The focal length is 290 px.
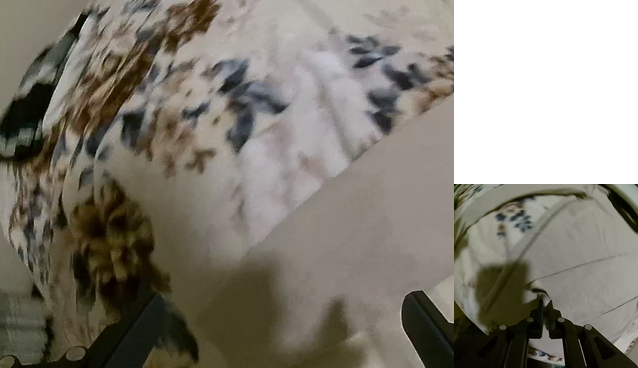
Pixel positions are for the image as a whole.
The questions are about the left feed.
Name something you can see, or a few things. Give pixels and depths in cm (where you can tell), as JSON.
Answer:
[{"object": "floral bedspread", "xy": [280, 88], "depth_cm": 22.6}, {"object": "striped dark garment", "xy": [31, 107]}]

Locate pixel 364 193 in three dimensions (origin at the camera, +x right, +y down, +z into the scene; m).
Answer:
(0.086, 0.005, 0.165)

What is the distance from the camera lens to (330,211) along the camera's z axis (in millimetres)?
172

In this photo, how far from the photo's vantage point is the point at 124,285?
237 mm

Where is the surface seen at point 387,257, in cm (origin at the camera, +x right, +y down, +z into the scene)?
(9.4, 4.3, 14.6)

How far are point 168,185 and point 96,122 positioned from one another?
0.159 m

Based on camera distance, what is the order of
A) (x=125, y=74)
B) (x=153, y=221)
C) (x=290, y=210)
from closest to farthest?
1. (x=290, y=210)
2. (x=153, y=221)
3. (x=125, y=74)

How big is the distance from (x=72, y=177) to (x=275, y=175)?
0.816 feet

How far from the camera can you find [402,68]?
19.0cm

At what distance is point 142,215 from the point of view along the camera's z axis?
24.5 cm

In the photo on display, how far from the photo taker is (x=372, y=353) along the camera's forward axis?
13.5cm

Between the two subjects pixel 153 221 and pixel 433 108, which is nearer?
pixel 433 108

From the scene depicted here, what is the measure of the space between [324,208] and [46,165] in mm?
376

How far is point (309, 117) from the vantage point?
20.4 centimetres

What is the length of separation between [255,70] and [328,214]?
14.9cm

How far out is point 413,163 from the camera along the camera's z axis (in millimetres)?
157

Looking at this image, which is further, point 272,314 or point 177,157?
point 177,157

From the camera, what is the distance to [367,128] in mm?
181
